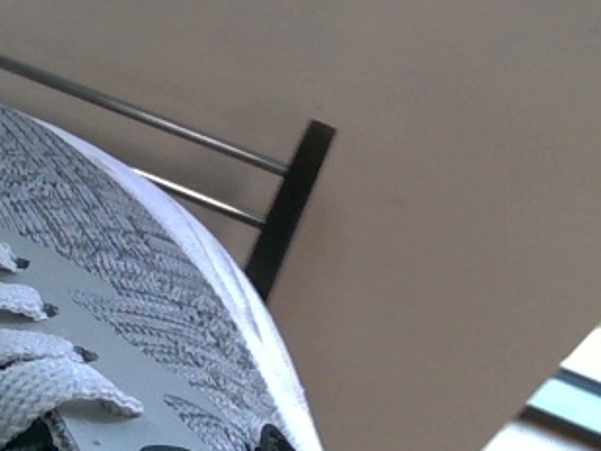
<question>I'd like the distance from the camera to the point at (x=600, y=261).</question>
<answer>It's about 56.9 cm away.</answer>
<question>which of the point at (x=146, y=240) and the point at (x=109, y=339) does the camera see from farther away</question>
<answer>Probably the point at (x=146, y=240).</answer>
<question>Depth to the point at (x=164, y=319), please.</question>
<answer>Somewhere near 13.2 cm.</answer>
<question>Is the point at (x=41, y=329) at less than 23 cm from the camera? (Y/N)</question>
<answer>Y</answer>
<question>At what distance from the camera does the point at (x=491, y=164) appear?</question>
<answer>Around 53.7 cm.</answer>
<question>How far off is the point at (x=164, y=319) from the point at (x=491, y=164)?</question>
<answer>It's about 43.4 cm.</answer>
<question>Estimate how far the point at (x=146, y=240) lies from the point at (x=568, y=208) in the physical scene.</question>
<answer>My estimate is 44.5 cm.</answer>
